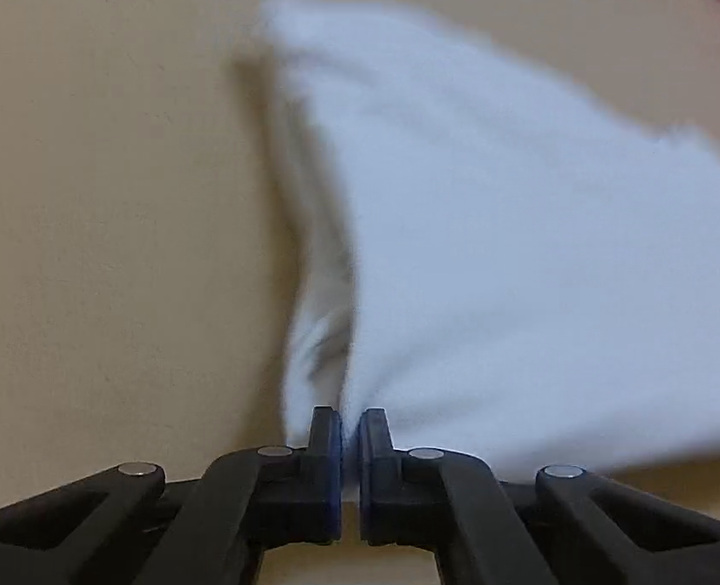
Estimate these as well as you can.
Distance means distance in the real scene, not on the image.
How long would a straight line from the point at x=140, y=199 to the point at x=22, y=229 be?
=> My estimate is 0.053m.
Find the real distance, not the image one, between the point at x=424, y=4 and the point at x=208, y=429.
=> My estimate is 0.367m.
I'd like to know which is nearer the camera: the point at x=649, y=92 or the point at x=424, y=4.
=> Should be the point at x=424, y=4.
